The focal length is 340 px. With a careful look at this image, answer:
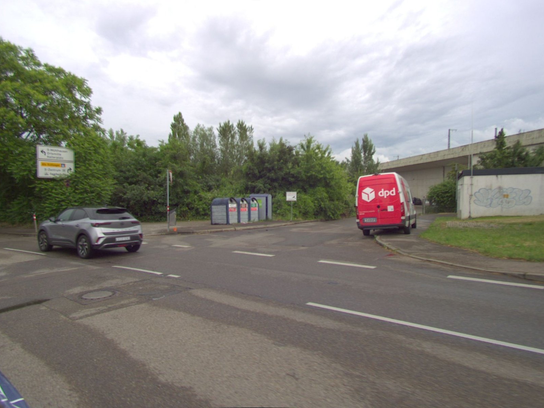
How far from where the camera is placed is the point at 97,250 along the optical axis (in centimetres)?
913

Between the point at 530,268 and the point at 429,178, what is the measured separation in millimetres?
76071

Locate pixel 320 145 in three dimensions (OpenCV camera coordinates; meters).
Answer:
(4.34, -5.18, 30.86)

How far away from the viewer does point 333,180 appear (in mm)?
29249

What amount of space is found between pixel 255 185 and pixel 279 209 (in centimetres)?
310

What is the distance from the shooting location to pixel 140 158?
30.7 m

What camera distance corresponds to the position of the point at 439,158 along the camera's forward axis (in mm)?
66402

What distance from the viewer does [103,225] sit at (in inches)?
355

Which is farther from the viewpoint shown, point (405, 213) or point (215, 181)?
point (215, 181)

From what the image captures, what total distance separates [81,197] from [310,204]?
16.3 metres

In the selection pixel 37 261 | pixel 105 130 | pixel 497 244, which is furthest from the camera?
pixel 105 130

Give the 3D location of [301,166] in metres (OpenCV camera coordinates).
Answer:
(2.73, -3.35, 31.66)

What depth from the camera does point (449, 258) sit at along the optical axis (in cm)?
881

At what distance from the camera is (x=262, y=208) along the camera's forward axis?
24017 mm

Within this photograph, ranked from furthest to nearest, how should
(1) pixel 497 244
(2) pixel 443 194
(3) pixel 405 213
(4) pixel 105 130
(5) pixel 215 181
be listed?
(2) pixel 443 194, (5) pixel 215 181, (4) pixel 105 130, (3) pixel 405 213, (1) pixel 497 244

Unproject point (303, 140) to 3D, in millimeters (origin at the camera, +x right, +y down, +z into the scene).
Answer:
(2824, -5561, 30697)

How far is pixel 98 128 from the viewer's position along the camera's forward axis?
2416cm

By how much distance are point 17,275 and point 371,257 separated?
8.64 meters

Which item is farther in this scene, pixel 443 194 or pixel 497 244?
pixel 443 194

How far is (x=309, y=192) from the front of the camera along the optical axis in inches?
1166

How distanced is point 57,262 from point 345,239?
10.5m

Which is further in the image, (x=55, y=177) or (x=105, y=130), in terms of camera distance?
(x=105, y=130)

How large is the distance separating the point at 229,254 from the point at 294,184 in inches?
804
